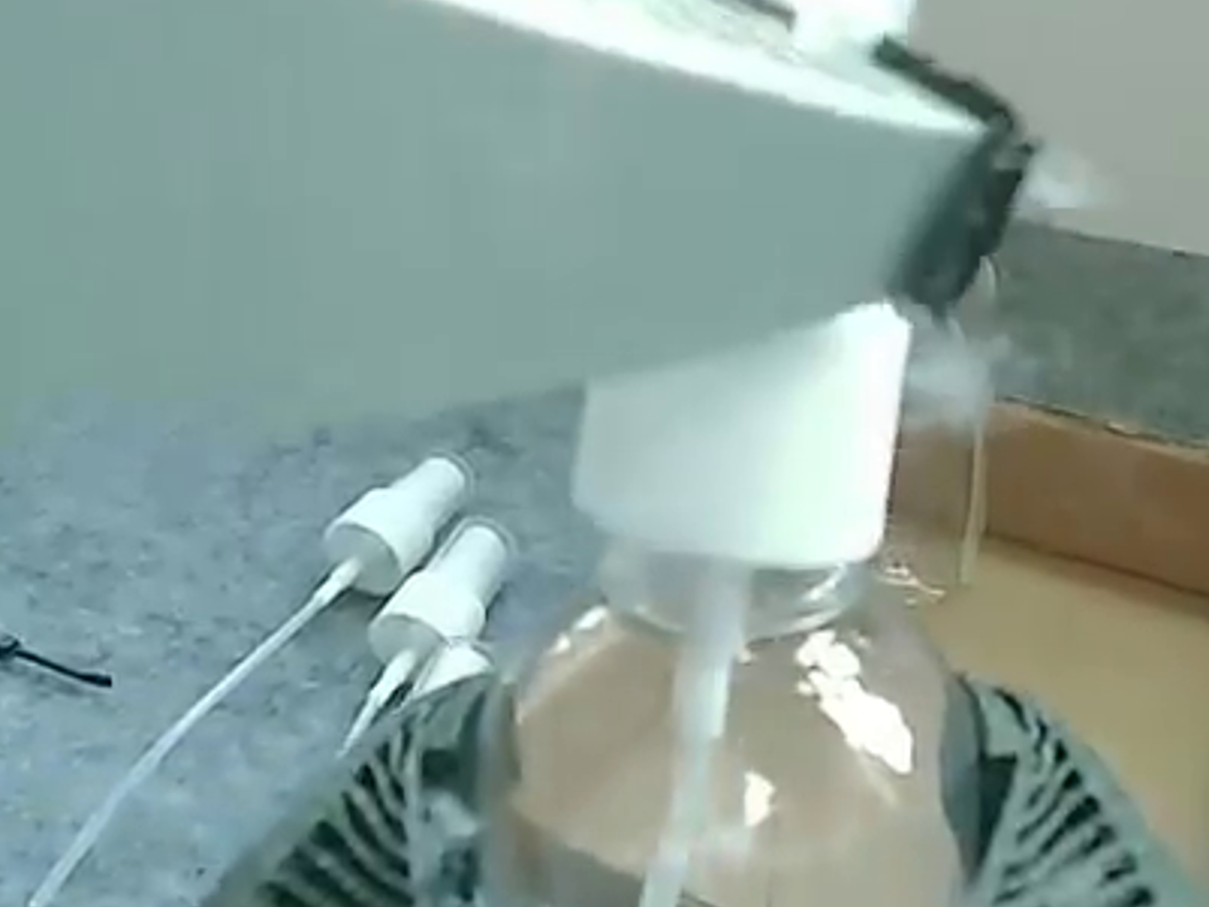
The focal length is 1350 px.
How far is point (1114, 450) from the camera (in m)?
0.318
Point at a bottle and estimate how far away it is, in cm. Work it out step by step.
Position in the image: (728, 794)
Opposite edges: (483, 738), (975, 738)
Size in pixels = 975 − 483 = 492 px
True size ≈ 3.8 cm
Distance from the camera = focal length × true size ÷ size in pixels = 1350 × 3.8 ÷ 492 = 10.4 cm
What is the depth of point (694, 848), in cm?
9.7
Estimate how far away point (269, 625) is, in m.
0.335
